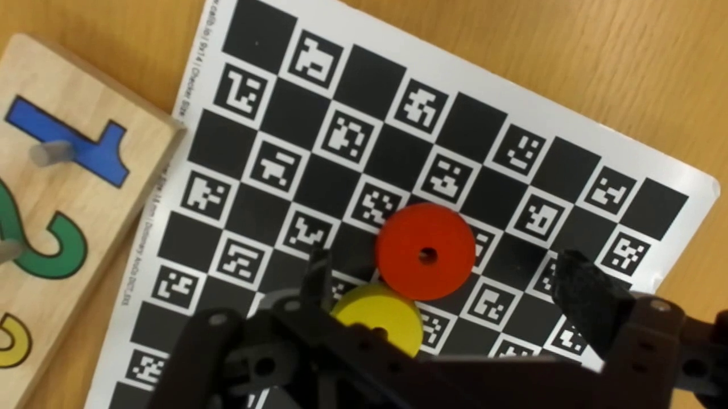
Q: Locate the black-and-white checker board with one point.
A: (654, 159)
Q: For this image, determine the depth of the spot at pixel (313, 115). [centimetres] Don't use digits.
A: Fifteen centimetres
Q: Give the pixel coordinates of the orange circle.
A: (426, 251)
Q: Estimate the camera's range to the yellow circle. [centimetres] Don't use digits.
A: Sixteen centimetres
